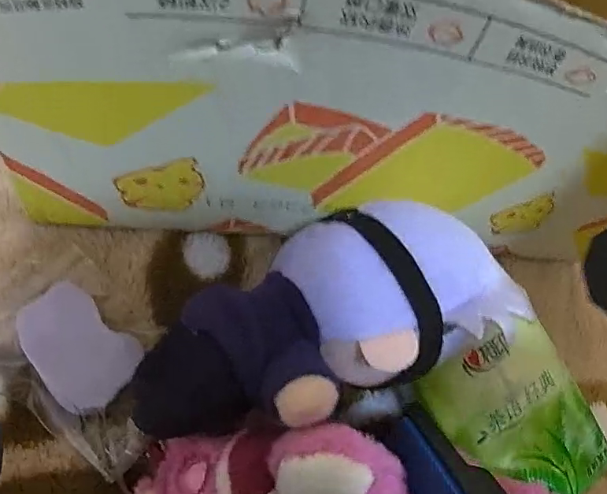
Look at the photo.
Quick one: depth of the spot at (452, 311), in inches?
4.4 inches
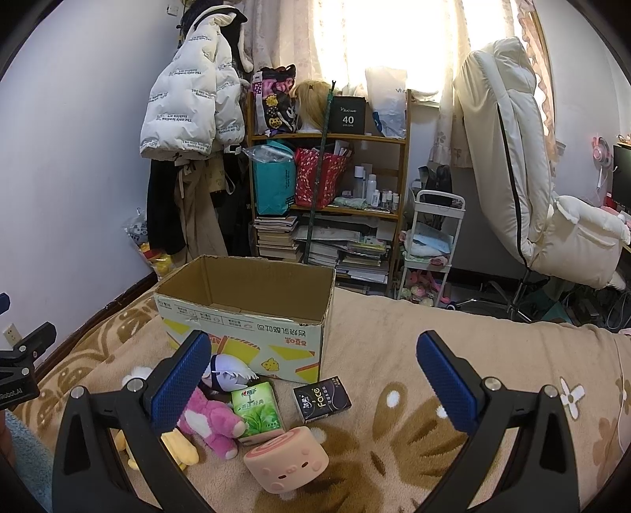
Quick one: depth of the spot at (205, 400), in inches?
9.1 inches
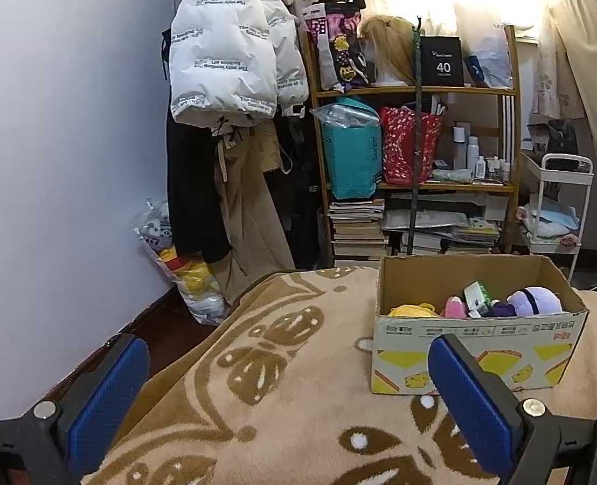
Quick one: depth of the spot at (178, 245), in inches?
42.0 inches
